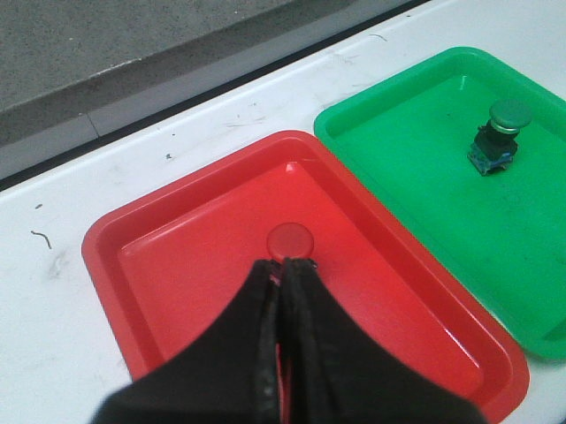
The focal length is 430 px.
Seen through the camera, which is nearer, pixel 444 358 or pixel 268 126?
pixel 444 358

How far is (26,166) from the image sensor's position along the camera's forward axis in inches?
19.59

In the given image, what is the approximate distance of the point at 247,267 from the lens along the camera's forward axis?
1.356 feet

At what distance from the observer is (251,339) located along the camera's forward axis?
3.05 inches

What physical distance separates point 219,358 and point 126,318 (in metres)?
0.327

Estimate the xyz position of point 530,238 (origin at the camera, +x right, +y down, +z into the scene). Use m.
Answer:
(0.235, 0.044, 0.416)

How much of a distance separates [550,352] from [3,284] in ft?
1.560

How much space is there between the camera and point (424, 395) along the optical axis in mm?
62

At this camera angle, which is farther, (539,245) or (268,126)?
(268,126)

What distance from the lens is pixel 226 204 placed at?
1.507 ft

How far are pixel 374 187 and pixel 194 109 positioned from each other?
0.860 ft

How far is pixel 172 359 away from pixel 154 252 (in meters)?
0.376

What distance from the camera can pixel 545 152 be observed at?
48.0cm

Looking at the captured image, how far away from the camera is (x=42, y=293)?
409 millimetres

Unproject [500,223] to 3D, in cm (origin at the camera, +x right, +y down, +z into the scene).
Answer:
(21.2, 3.1, 42.8)

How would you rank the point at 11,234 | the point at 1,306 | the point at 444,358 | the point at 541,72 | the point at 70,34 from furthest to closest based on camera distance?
the point at 541,72, the point at 70,34, the point at 11,234, the point at 1,306, the point at 444,358

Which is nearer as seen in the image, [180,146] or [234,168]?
[234,168]

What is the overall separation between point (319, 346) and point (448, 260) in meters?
0.334

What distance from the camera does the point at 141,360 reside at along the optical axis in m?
0.342

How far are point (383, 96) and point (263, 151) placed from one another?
0.547 ft

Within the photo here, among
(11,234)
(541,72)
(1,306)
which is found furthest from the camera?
(541,72)

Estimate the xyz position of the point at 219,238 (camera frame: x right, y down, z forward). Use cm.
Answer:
(-6.4, 4.7, 43.4)

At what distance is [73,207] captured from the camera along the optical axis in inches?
18.49
